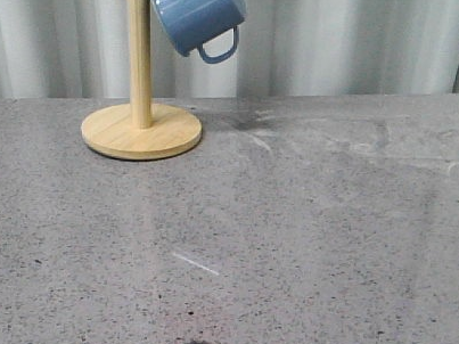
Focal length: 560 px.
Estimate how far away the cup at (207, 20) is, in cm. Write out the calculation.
True size ≈ 7.6 cm
Opposite edges: (161, 20), (243, 20)
Size in the image = 243 - 161 = 82 px
Distance from the camera = focal length * true size / size in the image = 560 * 7.6 / 82 = 51.9 cm
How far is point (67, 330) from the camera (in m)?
0.343
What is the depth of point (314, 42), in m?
0.693
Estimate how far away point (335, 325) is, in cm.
34.3
